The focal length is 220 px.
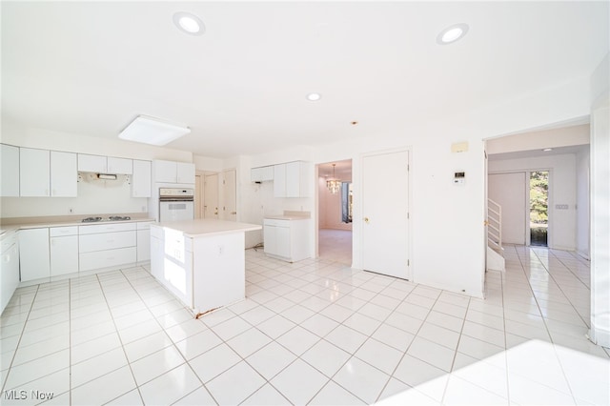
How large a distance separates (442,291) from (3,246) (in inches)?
217

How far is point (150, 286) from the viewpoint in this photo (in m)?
3.35

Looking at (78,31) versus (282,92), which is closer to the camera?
(78,31)

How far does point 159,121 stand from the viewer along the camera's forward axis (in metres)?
3.12

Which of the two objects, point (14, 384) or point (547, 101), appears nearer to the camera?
point (14, 384)

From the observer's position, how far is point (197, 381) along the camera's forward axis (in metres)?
1.61

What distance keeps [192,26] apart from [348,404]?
2.65 meters

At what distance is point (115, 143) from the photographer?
4.29 meters

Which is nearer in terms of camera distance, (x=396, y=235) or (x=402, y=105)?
(x=402, y=105)

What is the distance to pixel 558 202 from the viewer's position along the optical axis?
572 centimetres

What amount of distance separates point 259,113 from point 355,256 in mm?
2973

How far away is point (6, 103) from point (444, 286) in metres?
6.07

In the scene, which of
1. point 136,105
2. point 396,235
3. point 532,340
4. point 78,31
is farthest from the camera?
point 396,235

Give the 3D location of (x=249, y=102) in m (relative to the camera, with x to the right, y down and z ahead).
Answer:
(-0.66, -1.19, 2.64)

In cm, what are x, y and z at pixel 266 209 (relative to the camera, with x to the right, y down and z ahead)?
(-104, 17, 605)

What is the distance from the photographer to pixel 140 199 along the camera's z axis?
4816 mm

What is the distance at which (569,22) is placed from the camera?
4.84 ft

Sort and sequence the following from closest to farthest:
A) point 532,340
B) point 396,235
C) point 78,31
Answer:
point 78,31
point 532,340
point 396,235

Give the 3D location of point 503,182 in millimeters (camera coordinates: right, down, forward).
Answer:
(5810, -599, 6535)

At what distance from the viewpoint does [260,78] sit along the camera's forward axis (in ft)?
6.92

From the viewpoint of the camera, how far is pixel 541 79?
7.15ft

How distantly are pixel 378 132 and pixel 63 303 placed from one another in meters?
5.06

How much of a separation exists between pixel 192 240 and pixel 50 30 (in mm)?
1916
